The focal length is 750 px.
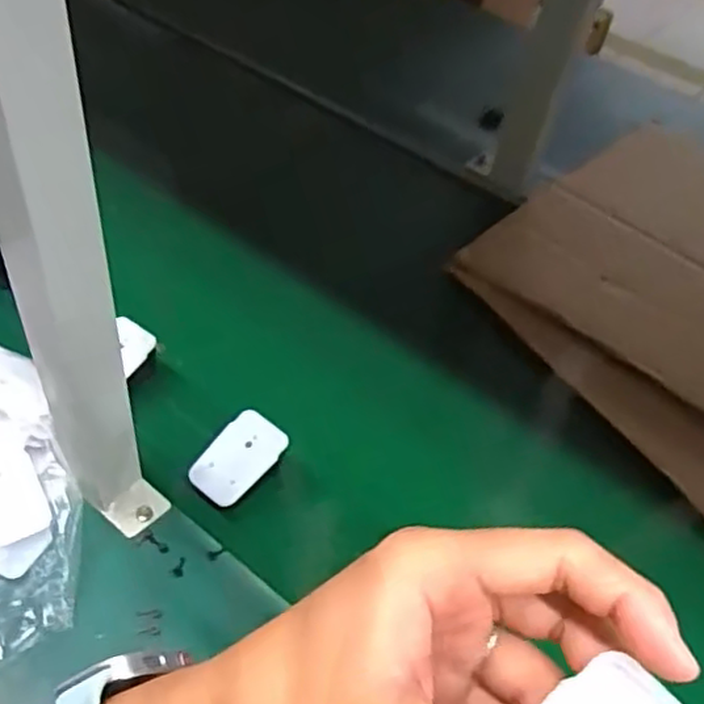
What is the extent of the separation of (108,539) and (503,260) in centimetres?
43.0

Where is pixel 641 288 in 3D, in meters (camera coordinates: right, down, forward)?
(0.243, -0.048, 0.694)

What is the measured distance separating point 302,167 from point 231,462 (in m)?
0.47

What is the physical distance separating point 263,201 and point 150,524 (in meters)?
0.49

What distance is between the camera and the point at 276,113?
2.960 ft

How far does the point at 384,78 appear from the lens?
55.57 inches

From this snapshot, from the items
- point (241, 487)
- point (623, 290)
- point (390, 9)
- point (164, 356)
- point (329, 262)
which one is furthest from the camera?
point (390, 9)

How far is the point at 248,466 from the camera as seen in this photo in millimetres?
514

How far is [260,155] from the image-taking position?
890 mm

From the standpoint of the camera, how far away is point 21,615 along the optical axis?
43.6cm

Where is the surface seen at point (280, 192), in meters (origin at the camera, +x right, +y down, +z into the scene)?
(-0.086, -0.173, 0.884)

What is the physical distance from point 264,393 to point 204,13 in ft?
3.41

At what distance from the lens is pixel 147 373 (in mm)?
584

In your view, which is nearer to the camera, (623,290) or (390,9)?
(623,290)

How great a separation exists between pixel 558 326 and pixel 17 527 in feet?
1.55

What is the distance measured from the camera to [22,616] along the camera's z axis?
43.5cm

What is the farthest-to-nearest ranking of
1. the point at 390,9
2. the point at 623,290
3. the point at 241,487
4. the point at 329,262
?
the point at 390,9 → the point at 329,262 → the point at 623,290 → the point at 241,487

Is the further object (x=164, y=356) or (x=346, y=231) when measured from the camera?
(x=346, y=231)

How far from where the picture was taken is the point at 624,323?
2.211 feet

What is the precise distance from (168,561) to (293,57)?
1.19 m

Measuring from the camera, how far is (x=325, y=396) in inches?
24.94

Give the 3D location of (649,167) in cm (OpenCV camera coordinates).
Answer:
(28.3, -17.0, 80.9)
